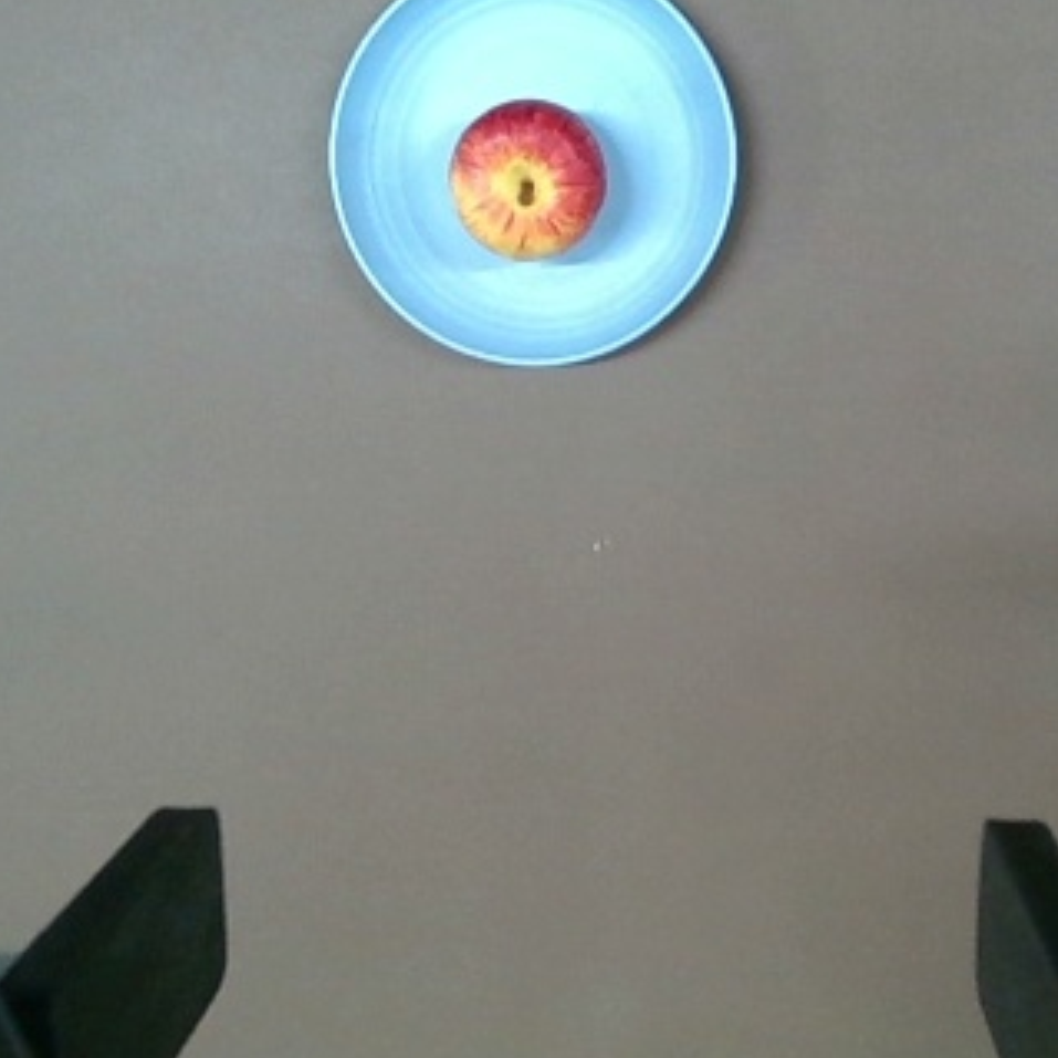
Prompt: Hmm, which would you say is smaller in real life, the blue plate at (x=522, y=21) or the apple?
Response: The apple.

Prompt: In camera terms, the target is the blue plate at (x=522, y=21): what left/right, up/down and forward/back move should the apple at (x=529, y=170) make to get there? Round it.
Response: 0.01 metres to the left / 0.08 metres up / 0.04 metres forward.

